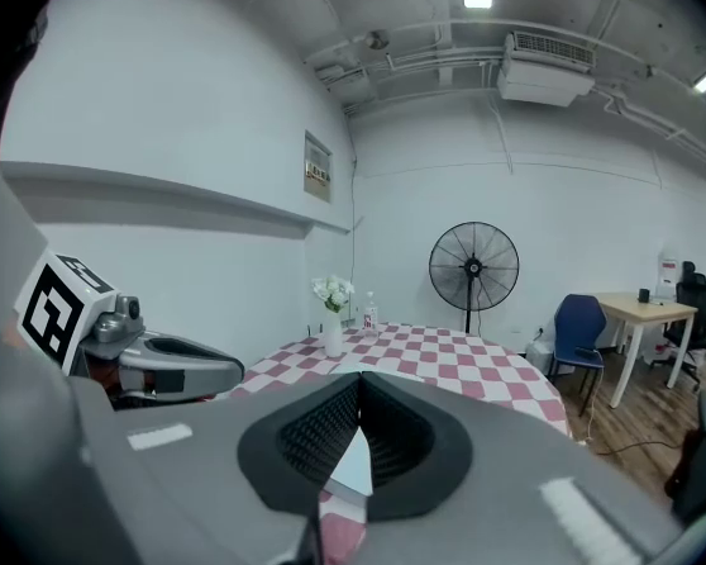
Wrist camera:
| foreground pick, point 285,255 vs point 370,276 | point 285,255 |
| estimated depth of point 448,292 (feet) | 5.3 |
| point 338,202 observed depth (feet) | 6.1 |
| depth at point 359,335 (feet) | 3.1 |
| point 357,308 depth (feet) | 7.3 |
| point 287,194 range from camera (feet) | 4.0 |
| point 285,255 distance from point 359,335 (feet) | 2.9 |
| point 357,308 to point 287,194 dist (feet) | 4.7 |
